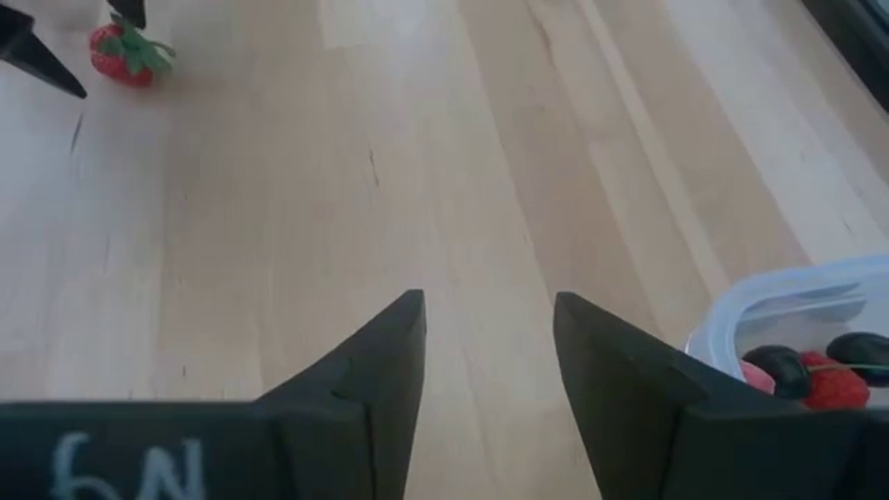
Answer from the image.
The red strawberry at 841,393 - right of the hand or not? yep
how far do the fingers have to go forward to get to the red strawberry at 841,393 Estimated 6cm.
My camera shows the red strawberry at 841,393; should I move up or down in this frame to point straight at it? Looks like down.
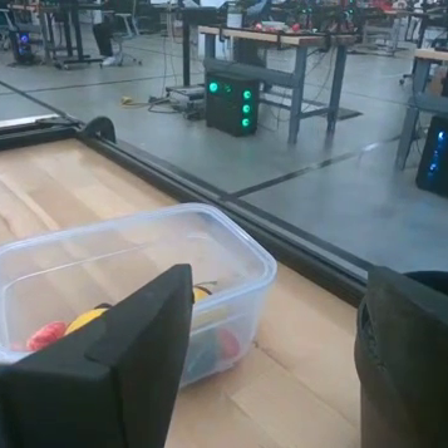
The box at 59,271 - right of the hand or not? nope
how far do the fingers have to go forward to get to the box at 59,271 Estimated 20cm.
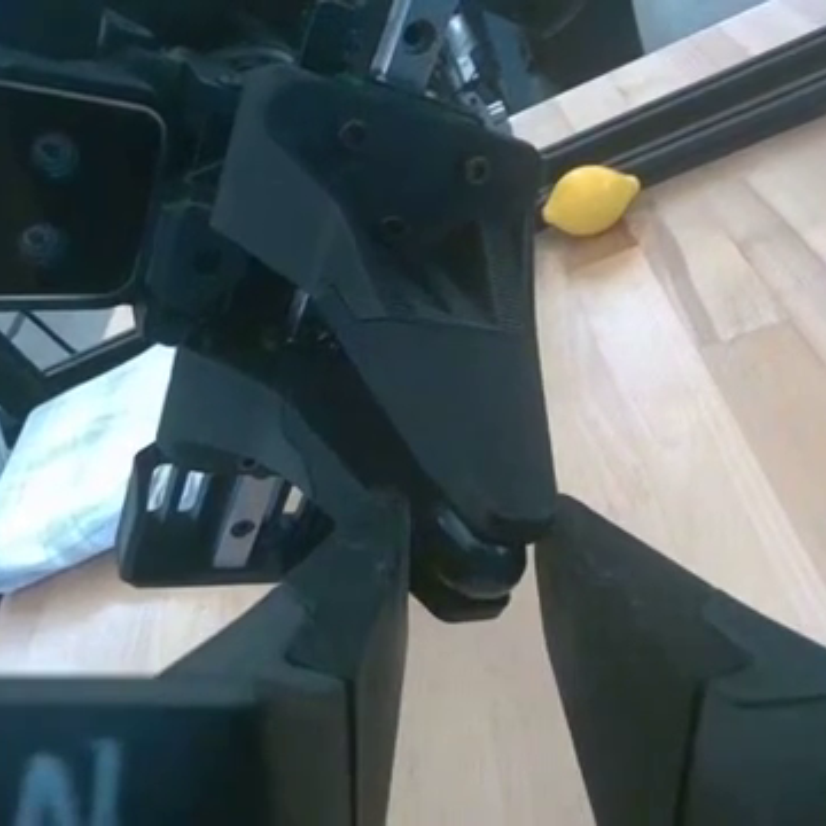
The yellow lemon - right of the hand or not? yep
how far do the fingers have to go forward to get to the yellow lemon Estimated 38cm.
